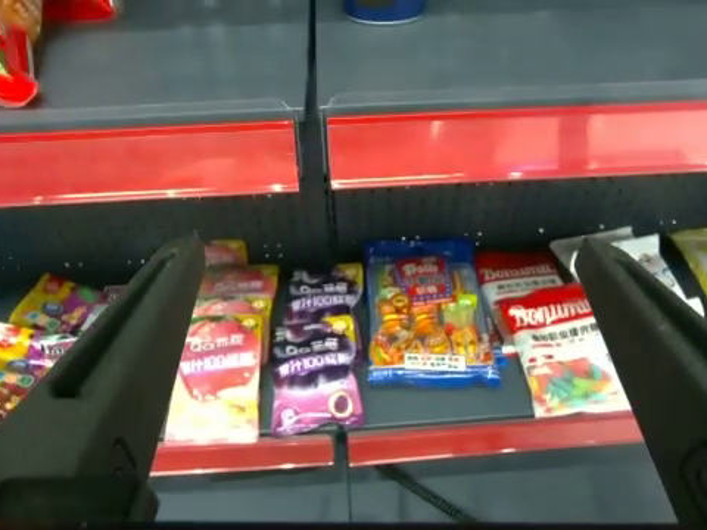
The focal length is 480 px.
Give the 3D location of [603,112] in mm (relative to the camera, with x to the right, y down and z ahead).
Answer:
(139, -85, 269)

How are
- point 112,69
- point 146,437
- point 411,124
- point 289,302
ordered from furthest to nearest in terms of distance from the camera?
point 289,302 → point 112,69 → point 411,124 → point 146,437

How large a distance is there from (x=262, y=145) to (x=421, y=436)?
42.0 cm

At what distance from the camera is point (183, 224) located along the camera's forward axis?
0.70 meters

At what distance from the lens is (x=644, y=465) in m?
0.91

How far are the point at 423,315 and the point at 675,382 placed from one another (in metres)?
0.56

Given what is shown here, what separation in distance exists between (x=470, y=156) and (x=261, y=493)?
81.5cm

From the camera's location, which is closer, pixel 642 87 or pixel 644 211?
pixel 642 87

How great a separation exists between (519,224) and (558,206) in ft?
0.20

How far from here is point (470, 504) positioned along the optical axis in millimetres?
876

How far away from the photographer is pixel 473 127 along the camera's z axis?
0.27 meters

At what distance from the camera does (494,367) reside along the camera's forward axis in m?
0.59

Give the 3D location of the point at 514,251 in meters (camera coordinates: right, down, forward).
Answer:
(0.256, -0.021, 0.765)

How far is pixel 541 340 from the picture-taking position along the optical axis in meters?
0.61

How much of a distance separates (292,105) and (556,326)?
48.0cm

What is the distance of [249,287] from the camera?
2.292 ft

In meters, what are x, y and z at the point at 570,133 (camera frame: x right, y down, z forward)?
(0.123, -0.074, 0.272)

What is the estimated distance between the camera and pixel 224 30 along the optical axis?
0.37 metres

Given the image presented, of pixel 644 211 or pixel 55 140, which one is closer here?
pixel 55 140

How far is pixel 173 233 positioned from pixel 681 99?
24.81 inches

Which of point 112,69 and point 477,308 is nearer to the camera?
point 112,69

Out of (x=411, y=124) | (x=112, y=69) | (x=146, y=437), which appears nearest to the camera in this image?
(x=146, y=437)

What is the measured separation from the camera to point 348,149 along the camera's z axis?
0.28m
